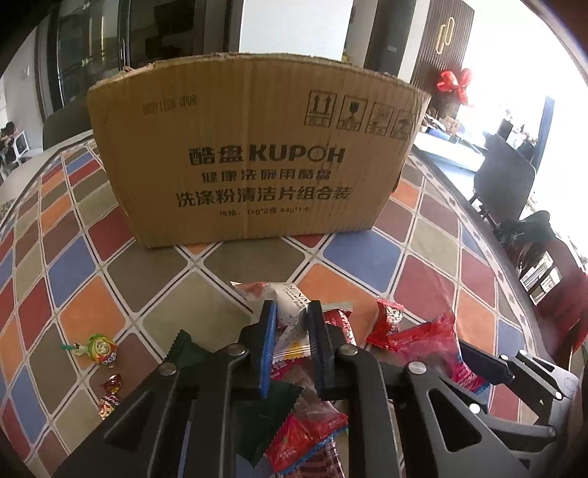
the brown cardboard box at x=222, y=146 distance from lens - 0.121 m
